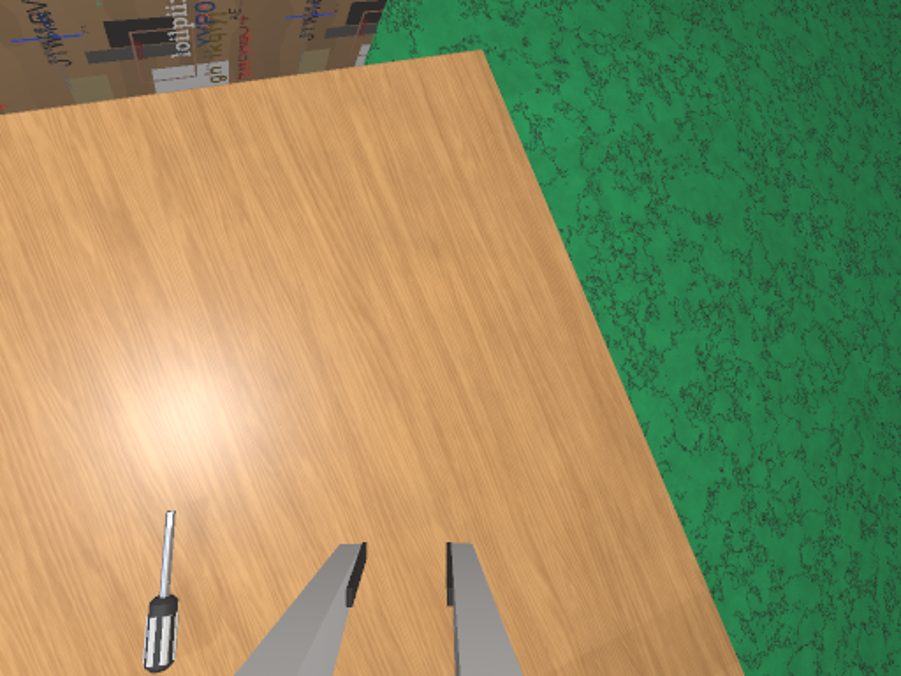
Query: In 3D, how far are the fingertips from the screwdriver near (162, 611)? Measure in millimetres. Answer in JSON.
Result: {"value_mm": 264}
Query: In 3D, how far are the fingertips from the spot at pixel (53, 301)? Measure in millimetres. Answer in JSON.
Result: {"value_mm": 329}
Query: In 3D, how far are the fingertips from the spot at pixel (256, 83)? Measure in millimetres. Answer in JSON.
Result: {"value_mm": 413}
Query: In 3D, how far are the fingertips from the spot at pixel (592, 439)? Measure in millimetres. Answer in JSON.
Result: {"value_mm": 376}
